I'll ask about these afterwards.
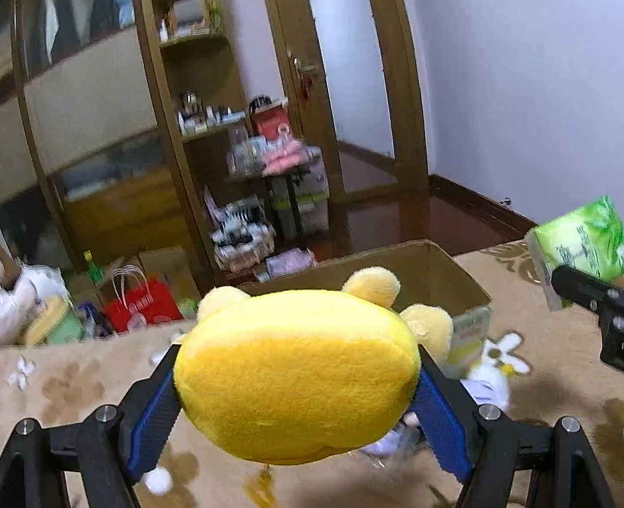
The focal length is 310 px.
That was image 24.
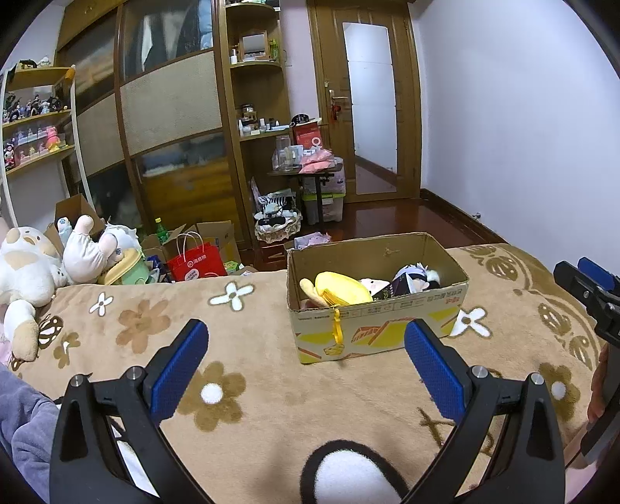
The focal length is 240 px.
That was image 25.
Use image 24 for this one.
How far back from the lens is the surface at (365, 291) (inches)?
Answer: Estimated at 3.9 inches.
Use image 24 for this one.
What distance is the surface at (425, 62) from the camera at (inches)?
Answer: About 68.2 inches from the camera.
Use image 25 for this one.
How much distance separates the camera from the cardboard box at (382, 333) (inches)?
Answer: Somewhere near 11.5 inches.
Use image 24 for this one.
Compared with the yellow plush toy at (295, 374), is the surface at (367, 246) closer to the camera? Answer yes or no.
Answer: No.
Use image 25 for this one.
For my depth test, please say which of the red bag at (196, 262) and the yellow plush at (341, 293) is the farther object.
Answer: It's the red bag.
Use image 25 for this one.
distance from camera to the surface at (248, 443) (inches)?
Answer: Somewhere near 8.5 inches.
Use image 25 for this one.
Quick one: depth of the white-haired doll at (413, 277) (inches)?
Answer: Somewhere near 12.6 inches.
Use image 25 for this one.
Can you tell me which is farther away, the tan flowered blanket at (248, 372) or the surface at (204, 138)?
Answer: The surface at (204, 138) is further.
